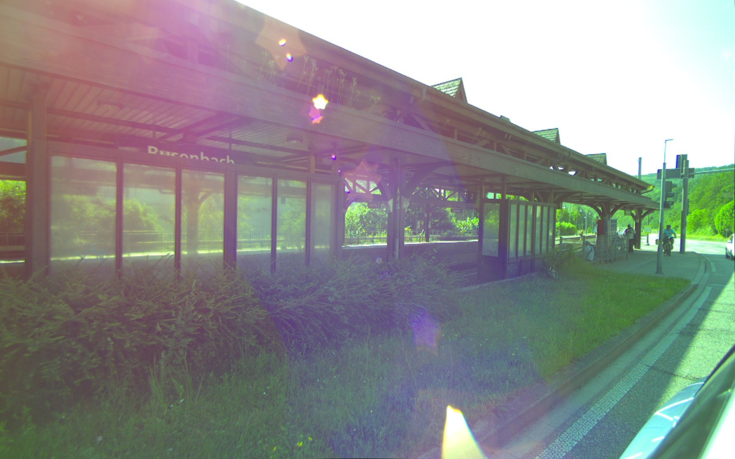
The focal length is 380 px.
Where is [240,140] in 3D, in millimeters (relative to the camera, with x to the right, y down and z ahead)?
(-2146, -1439, 6675)

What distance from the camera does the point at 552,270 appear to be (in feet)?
34.3

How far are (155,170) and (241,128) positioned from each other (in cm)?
159

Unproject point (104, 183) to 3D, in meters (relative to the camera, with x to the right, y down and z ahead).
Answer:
(-2.74, -0.43, 4.04)

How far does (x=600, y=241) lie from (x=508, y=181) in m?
6.22

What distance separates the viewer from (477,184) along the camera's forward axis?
13.2 meters

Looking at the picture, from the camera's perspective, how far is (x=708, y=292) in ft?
30.0

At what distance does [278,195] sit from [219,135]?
1528 mm

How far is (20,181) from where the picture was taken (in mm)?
15959

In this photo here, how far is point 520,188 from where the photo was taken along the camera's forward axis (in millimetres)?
14676

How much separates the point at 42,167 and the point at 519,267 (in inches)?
428

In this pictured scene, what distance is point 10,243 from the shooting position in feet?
52.4

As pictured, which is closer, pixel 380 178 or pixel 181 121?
pixel 181 121

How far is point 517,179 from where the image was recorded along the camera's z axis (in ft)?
38.7

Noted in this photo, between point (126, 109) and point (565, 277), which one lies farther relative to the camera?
point (565, 277)

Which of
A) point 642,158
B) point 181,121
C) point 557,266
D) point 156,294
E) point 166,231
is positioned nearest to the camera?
point 166,231

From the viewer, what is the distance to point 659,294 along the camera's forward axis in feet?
24.5

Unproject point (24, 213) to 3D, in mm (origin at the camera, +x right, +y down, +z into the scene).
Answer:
(-14389, -465, 16164)

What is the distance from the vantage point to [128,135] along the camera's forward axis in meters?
6.27

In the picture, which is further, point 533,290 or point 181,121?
point 533,290

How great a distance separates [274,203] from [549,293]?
588cm

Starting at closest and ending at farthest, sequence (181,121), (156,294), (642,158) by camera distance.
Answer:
(181,121), (156,294), (642,158)

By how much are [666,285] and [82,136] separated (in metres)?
12.4
